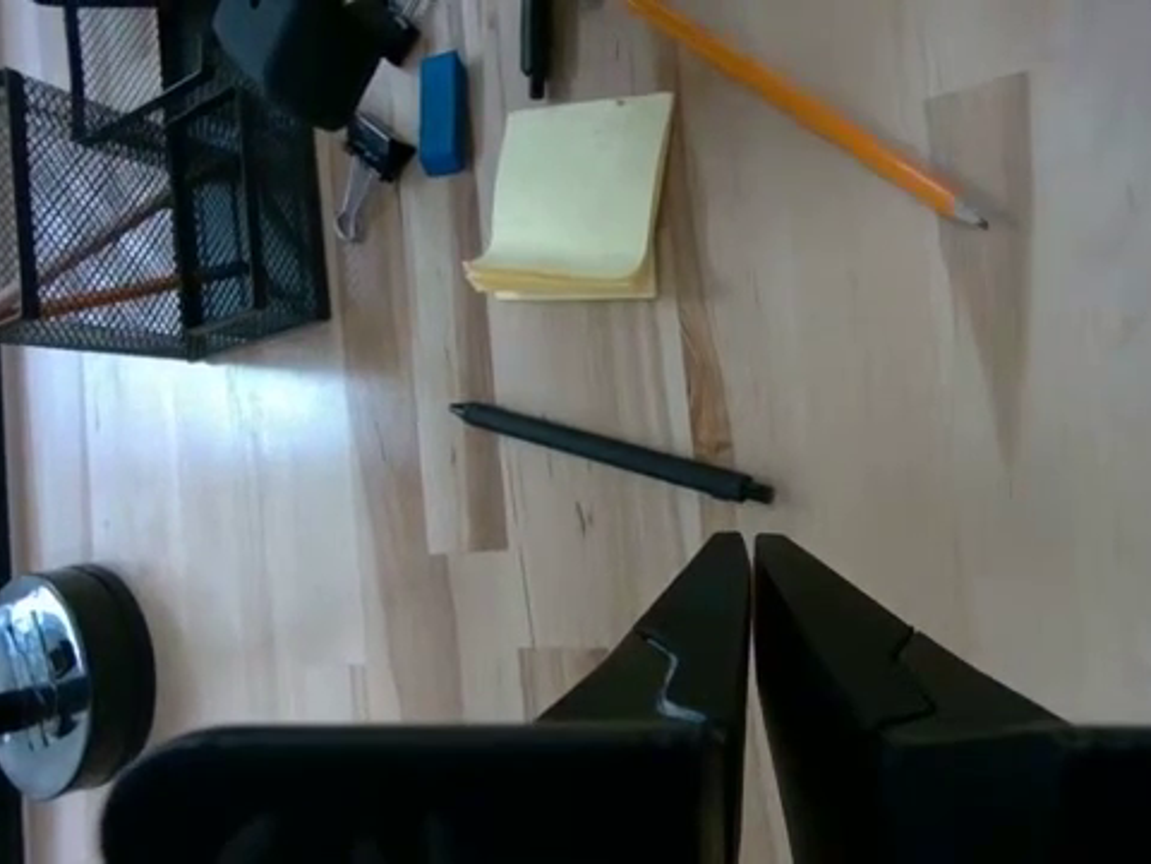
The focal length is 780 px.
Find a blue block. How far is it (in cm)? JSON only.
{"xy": [442, 75], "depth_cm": 32.8}
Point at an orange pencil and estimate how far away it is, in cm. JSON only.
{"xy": [742, 68], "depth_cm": 27.1}
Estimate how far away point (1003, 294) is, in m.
0.234
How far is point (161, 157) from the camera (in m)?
0.364
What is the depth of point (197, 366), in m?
0.411
